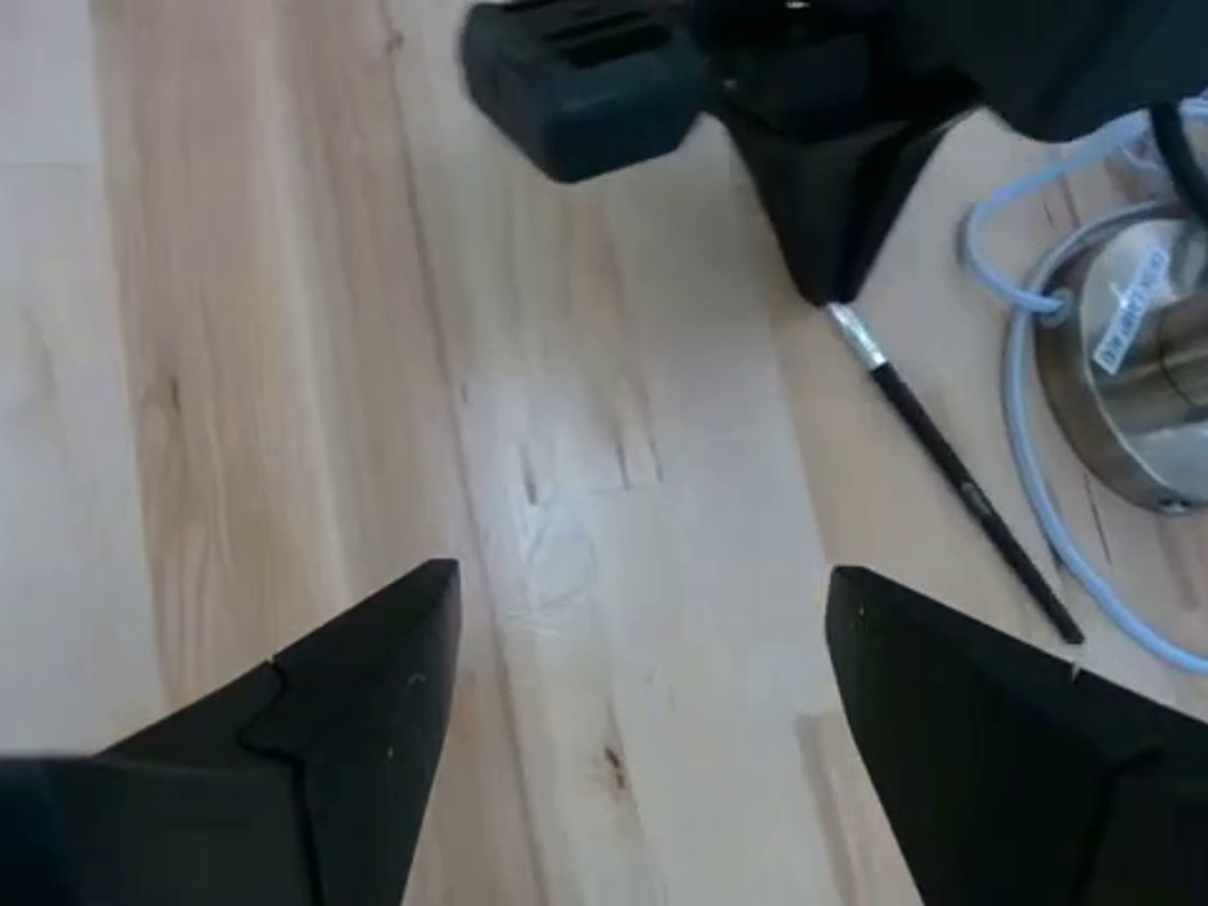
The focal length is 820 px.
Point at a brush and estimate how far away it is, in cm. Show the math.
Position in the image: (934, 439)
Edge pixels: (834, 303), (1077, 646)
Span in pixels = √((1077 - 834)² + (646 - 303)²) = 420 px
Real span ≈ 12.8 cm
Depth = focal length · real span / span in pixels = 820 · 12.8 / 420 = 25.0 cm
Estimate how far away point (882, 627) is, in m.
0.090
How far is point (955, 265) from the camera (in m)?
0.268
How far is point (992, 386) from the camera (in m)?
0.262
